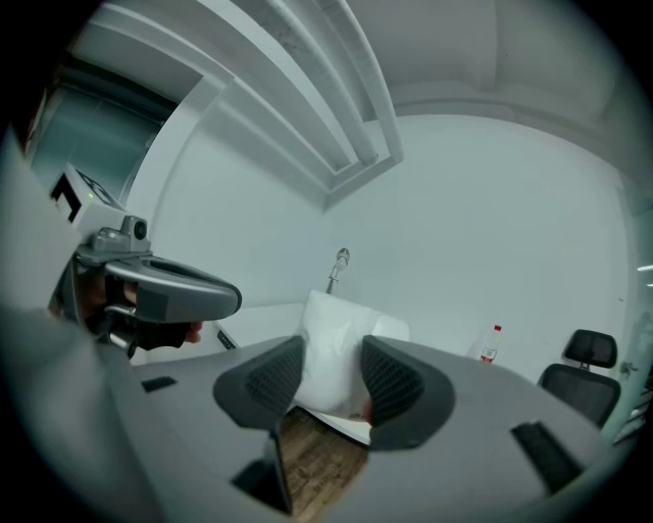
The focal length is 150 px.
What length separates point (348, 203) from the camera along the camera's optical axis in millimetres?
1032

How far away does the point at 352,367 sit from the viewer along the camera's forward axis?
4.06 inches

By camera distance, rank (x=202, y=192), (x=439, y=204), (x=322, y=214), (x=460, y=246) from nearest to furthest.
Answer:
(x=202, y=192)
(x=460, y=246)
(x=439, y=204)
(x=322, y=214)

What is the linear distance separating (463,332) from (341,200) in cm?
108.8

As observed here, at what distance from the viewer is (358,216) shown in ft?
3.206

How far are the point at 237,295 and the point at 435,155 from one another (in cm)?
120.0

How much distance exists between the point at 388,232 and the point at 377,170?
0.473 m

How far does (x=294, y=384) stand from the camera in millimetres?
94

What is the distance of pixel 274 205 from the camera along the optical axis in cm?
80.0

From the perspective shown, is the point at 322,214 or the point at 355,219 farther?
the point at 322,214

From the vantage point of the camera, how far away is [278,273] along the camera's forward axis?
889 millimetres

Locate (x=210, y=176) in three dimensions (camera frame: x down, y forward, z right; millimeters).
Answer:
(-359, 513, -507)

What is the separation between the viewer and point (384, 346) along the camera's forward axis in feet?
0.300

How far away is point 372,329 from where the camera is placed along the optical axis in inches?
4.59

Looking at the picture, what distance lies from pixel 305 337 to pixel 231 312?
6.4 cm

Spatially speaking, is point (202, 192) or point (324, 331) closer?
point (324, 331)

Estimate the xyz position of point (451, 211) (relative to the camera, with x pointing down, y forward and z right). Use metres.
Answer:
(-0.260, 0.681, 0.655)

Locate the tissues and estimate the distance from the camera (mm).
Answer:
(336, 342), 107 mm
